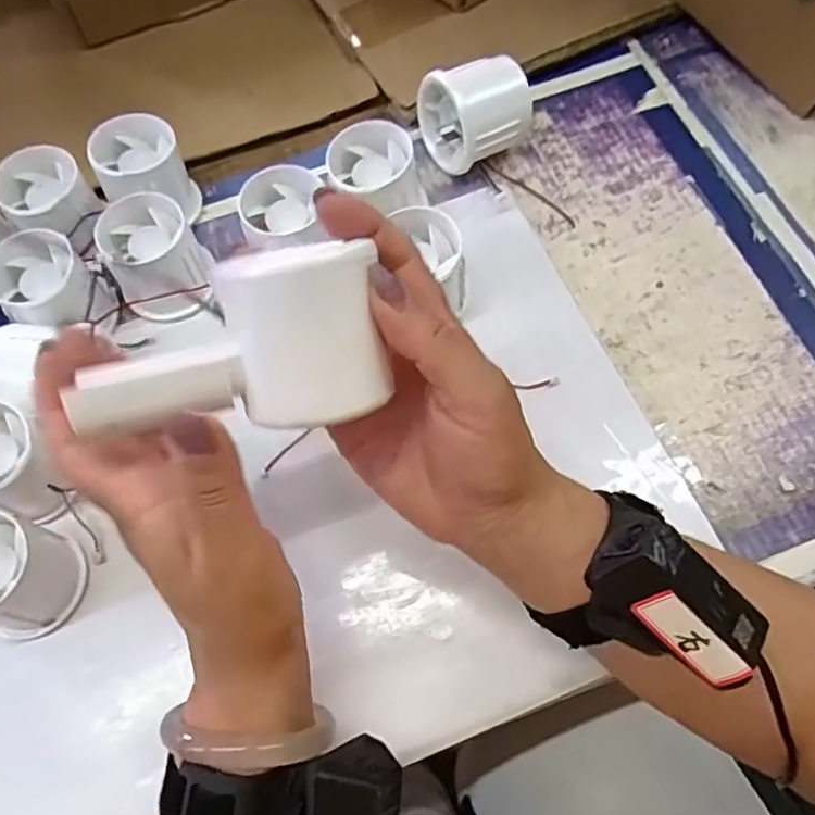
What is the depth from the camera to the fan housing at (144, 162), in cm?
40.1
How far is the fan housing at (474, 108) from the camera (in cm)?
40.2
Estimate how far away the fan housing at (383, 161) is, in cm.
39.2
